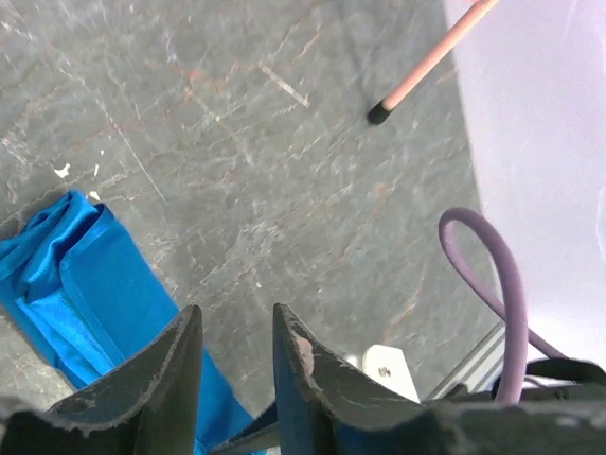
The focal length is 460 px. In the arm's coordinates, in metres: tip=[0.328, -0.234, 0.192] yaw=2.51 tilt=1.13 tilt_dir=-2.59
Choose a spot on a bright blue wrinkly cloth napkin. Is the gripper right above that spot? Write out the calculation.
Bright blue wrinkly cloth napkin: pixel (76, 286)
Going straight down, the gripper lands at: (77, 311)
Offset right in the image ≈ -0.001 m
Offset up in the image ≈ 0.014 m
Image right, in the arm's axes = (cos(yaw), sin(yaw)) = (cos(2.51), sin(2.51)) = (-0.807, 0.590)
Image up, in the arm's axes = (-sin(yaw), cos(yaw)) = (-0.590, -0.807)
Move = offset right · image right + offset up · image up = -0.001 · (-0.807, 0.590) + 0.014 · (-0.590, -0.807) = (-0.007, -0.012) m
Target = tip + move = (0.328, -0.234) + (-0.007, -0.012) = (0.321, -0.246) m
Length of the move = √((-0.007)² + (-0.012)²) = 0.014 m
Lined up (within 0.02 m)? 0.014 < 0.02, so yes
